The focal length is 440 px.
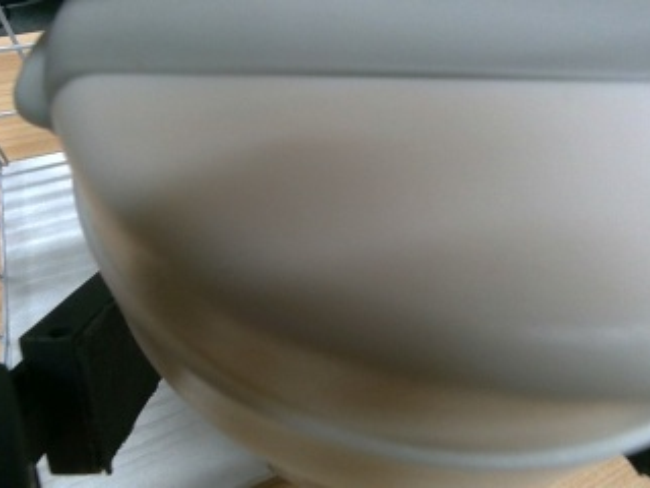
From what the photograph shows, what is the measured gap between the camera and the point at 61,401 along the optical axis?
64mm

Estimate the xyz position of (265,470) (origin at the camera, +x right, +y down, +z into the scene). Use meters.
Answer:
(-0.017, 0.065, 0.126)

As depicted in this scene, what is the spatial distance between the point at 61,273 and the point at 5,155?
93 mm

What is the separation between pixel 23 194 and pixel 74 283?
0.052 m

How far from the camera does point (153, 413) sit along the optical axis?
130 millimetres

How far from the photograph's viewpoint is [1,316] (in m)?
0.158

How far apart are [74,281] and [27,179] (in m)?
0.058

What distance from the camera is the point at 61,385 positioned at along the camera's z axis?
0.209ft

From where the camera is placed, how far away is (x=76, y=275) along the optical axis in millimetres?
153

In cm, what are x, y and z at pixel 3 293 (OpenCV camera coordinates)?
(-11.3, 1.7, 14.9)

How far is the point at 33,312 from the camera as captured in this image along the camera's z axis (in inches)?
5.67

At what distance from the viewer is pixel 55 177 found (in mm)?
177

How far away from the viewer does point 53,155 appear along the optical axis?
184 mm

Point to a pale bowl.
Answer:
(405, 275)
